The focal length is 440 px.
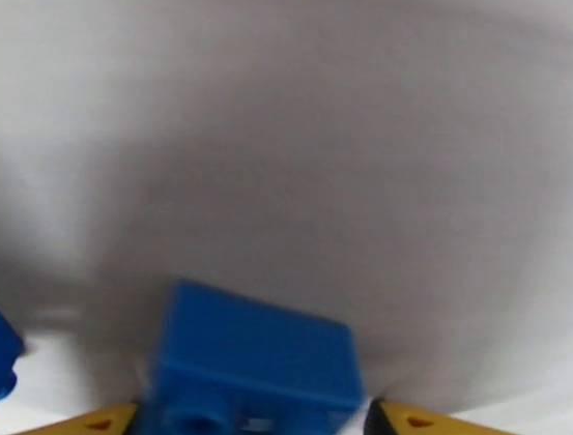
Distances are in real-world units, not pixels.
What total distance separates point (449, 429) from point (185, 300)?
5.6cm

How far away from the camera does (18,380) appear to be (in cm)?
8.2

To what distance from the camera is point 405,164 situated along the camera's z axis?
0.06m

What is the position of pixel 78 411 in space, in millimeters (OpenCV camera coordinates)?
(-49, 47, 87)

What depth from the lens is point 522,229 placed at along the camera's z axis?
68 millimetres

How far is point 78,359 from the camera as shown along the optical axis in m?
0.08

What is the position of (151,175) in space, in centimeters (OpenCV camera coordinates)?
(-1.9, -0.6, 6.0)

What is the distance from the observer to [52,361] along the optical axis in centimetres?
7.9

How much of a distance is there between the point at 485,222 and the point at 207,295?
4.7 cm

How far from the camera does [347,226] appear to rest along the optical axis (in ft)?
0.22

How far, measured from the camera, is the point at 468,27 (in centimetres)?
5.2

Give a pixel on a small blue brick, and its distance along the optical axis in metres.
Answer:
[253,397], 0.055 metres

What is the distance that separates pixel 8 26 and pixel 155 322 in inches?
2.16

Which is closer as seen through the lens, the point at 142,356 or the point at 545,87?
the point at 545,87

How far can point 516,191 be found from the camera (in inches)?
2.54

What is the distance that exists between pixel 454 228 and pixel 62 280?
6.7 cm
